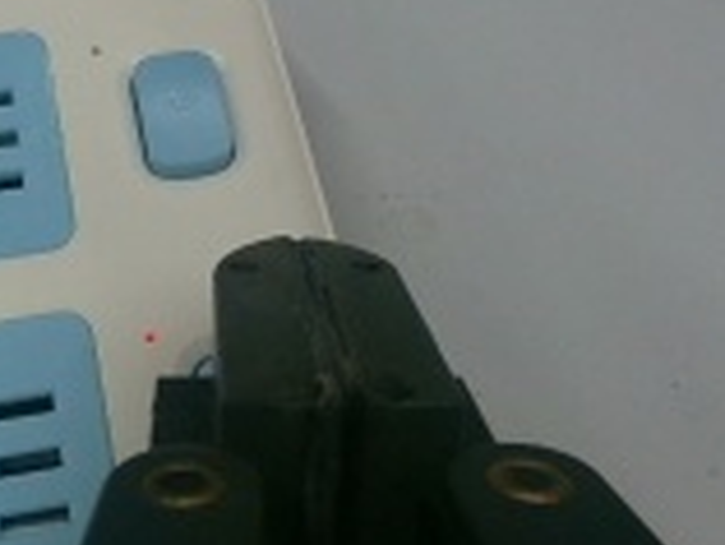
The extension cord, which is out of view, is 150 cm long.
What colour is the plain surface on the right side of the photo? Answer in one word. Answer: Grey
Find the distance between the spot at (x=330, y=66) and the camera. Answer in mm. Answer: 170
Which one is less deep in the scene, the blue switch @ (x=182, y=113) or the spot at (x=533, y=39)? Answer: blue switch @ (x=182, y=113)
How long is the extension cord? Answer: 150 cm
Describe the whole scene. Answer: A dark gripper reaches up from the bottom of the photo, in front of a white power strip with light blue socket panels and a blue button. A small red light shows on the strip. The rest of the view is a plain grey surface.
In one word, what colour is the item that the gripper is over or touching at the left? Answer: White
